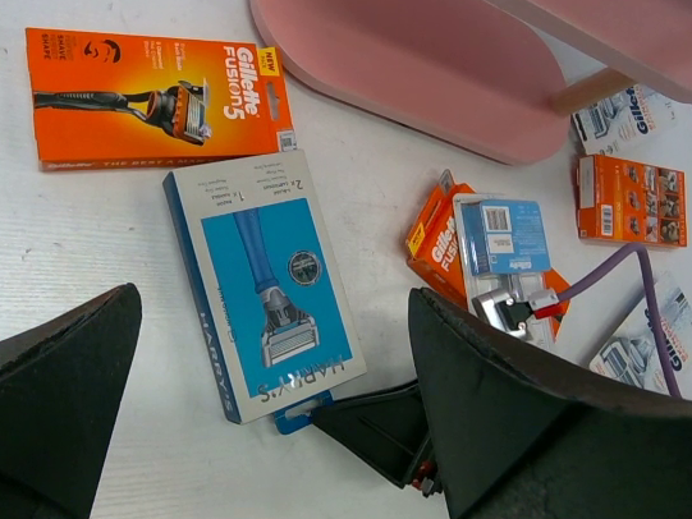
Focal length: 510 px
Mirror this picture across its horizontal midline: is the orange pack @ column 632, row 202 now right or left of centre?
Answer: Right.
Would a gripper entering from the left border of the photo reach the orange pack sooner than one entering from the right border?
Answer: No.
